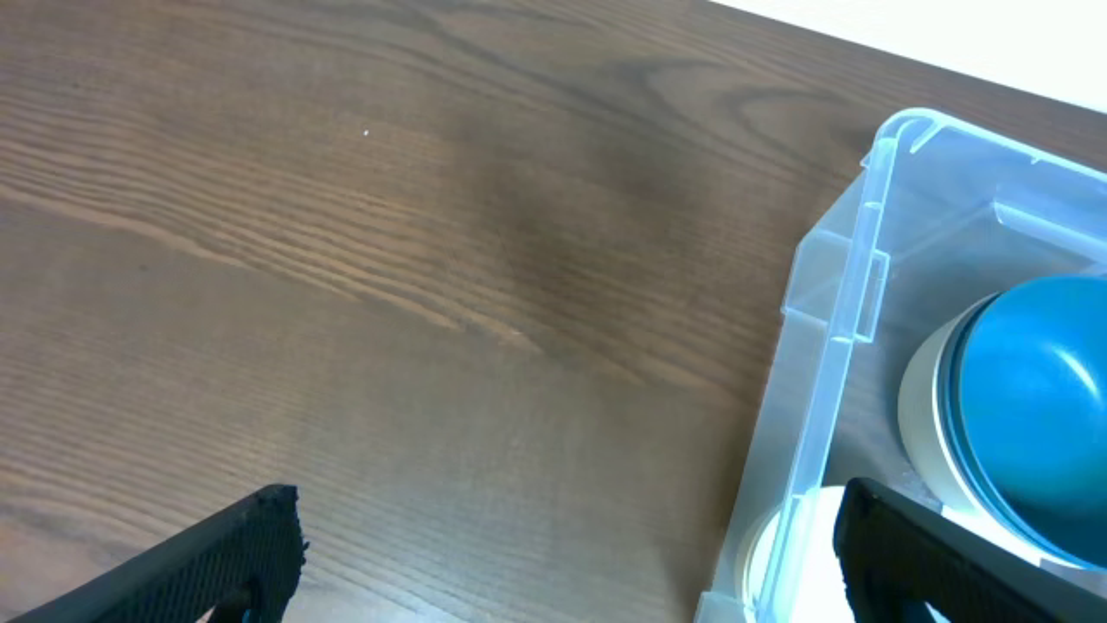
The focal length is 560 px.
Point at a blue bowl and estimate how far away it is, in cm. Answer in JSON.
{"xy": [1024, 364], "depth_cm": 38.2}
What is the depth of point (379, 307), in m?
0.40
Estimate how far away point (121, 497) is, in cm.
35.0
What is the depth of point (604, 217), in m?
0.43
